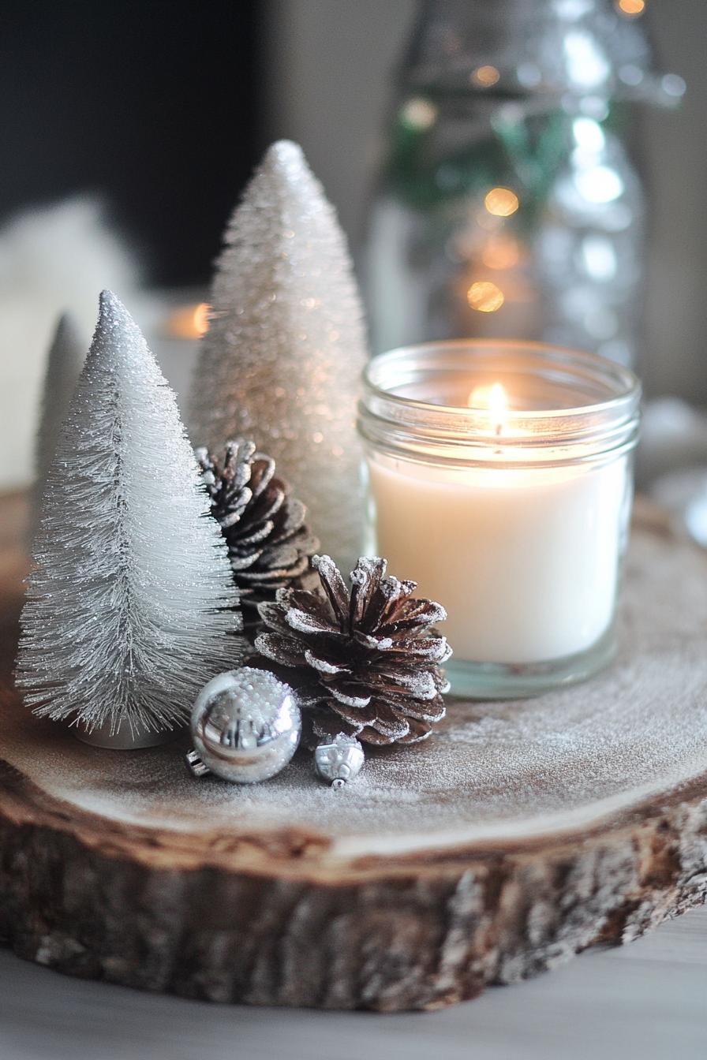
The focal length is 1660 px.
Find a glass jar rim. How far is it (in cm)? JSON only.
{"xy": [528, 433], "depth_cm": 44.7}
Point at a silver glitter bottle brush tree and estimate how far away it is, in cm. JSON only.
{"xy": [125, 558], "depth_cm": 41.4}
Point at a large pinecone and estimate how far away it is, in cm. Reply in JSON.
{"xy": [361, 653], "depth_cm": 42.5}
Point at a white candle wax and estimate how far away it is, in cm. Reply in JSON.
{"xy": [506, 551], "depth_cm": 45.1}
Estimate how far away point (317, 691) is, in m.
0.43
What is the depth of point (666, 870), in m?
0.40
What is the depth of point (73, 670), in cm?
42.0
